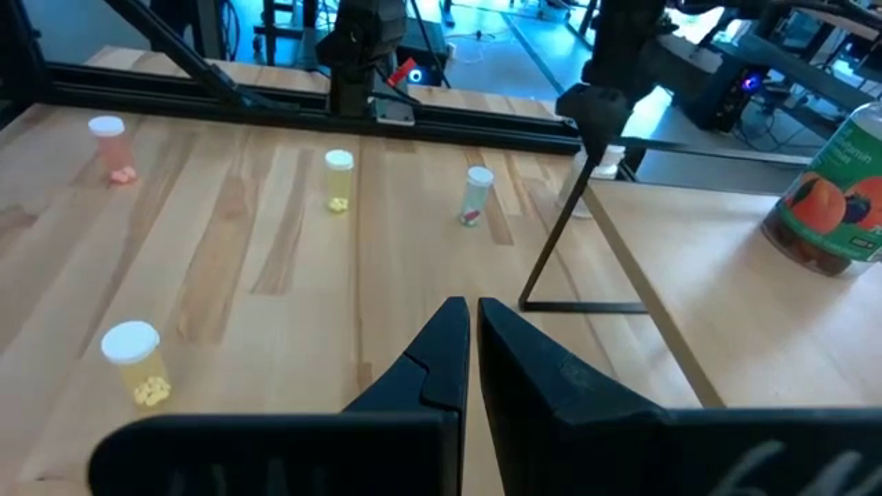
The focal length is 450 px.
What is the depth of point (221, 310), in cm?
35.2
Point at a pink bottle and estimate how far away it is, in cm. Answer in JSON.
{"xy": [105, 126], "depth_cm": 40.8}
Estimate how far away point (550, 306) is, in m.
0.416
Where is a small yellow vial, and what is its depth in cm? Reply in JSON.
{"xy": [338, 157], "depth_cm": 43.4}
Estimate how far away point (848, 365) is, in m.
0.220
